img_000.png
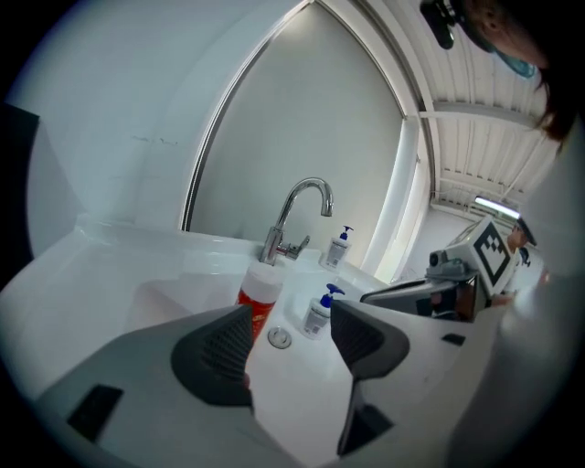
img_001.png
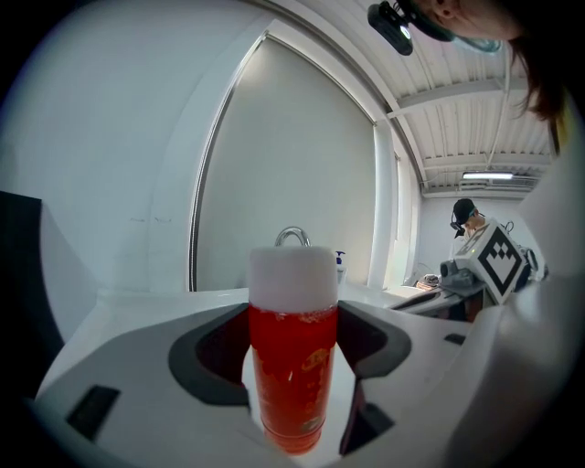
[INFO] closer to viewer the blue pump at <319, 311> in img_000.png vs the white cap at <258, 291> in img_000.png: the white cap
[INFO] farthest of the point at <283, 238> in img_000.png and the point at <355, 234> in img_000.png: the point at <355, 234> in img_000.png
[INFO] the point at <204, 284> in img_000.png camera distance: 24.4 cm
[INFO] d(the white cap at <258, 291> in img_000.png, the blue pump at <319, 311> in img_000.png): 22.0 cm
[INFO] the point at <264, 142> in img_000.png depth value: 45.5 cm
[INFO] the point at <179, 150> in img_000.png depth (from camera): 22.0 cm
